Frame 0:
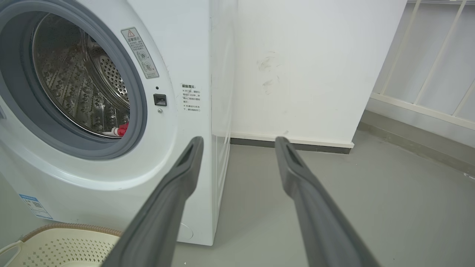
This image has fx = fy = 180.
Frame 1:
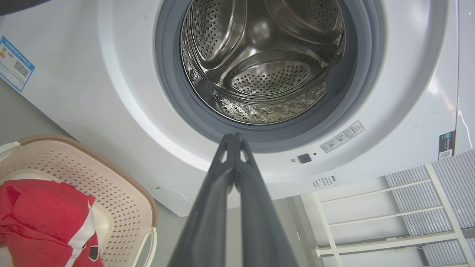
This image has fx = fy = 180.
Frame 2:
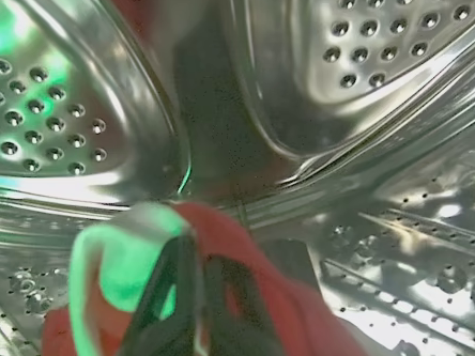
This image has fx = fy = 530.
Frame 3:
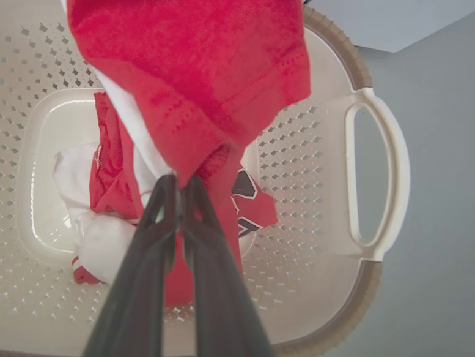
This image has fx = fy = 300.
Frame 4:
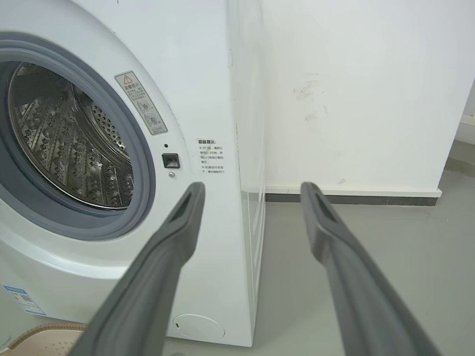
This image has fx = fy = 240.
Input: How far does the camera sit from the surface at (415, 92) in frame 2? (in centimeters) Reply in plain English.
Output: The distance from the camera to the surface at (415, 92) in frame 2 is 33.0 cm.
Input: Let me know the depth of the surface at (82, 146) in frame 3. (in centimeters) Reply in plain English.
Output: Along the camera's viewing axis, the surface at (82, 146) in frame 3 is 29.4 cm out.
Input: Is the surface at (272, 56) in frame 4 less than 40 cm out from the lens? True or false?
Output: false
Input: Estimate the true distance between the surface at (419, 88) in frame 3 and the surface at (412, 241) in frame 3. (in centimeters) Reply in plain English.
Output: As the crow flies, the surface at (419, 88) in frame 3 to the surface at (412, 241) in frame 3 is 21.0 cm.
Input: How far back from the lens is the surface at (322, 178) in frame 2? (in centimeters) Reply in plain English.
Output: Seen from the camera, the surface at (322, 178) in frame 2 lies at a depth of 33.6 cm.
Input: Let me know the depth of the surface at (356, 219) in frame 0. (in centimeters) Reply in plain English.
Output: The surface at (356, 219) in frame 0 is at a depth of 68.3 cm.
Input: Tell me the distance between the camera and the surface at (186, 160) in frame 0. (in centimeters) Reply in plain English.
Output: The distance between the lens and the surface at (186, 160) in frame 0 is 9.4 cm.
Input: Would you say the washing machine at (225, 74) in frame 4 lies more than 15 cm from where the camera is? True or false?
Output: true
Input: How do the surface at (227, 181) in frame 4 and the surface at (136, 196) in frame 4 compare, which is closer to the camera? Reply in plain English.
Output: Between the surface at (227, 181) in frame 4 and the surface at (136, 196) in frame 4, the one closer to the camera is the surface at (227, 181) in frame 4.
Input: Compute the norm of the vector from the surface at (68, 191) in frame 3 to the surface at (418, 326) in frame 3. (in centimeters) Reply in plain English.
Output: The surface at (68, 191) in frame 3 and the surface at (418, 326) in frame 3 are 45.4 cm apart.
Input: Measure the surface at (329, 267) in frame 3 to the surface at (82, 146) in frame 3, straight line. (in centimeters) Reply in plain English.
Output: The real-world distance between the surface at (329, 267) in frame 3 and the surface at (82, 146) in frame 3 is approximately 25.3 cm.
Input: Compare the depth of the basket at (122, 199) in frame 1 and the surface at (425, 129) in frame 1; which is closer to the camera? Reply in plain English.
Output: Comparing the basket at (122, 199) in frame 1 with the surface at (425, 129) in frame 1, the nearer to the camera is the surface at (425, 129) in frame 1.
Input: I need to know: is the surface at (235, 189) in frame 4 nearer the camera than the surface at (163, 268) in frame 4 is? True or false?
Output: false
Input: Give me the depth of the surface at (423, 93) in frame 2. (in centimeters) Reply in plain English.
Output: The camera sees the surface at (423, 93) in frame 2 at a depth of 33.0 cm.
